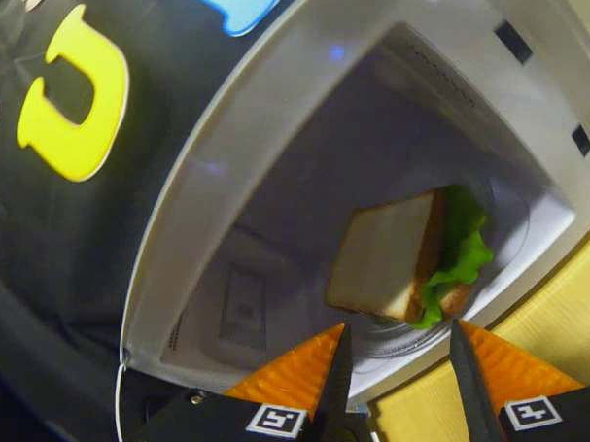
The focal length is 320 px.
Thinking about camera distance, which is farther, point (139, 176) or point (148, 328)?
point (139, 176)

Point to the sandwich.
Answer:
[401, 251]

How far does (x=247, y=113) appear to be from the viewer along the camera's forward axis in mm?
95

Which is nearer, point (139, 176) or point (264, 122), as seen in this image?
point (264, 122)

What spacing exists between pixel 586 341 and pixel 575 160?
0.148 metres

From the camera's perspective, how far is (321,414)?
7.8 cm

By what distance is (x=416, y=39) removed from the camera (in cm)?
8.6

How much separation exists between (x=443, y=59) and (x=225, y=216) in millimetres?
105

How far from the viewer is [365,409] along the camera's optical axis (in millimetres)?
268

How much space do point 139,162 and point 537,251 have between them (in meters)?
0.553

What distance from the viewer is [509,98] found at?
97 mm

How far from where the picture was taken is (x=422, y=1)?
0.236 ft

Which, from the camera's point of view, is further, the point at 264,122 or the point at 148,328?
the point at 148,328

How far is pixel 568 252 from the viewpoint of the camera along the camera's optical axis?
17.5cm

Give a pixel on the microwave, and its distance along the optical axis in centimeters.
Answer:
[545,17], 6.2 centimeters

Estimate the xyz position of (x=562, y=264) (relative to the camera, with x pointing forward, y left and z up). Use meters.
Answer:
(0.176, -0.204, -0.046)

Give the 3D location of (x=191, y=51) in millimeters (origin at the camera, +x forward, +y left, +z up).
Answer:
(385, 178, 272)

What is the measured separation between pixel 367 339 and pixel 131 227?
483 millimetres

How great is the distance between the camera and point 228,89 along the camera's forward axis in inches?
3.54
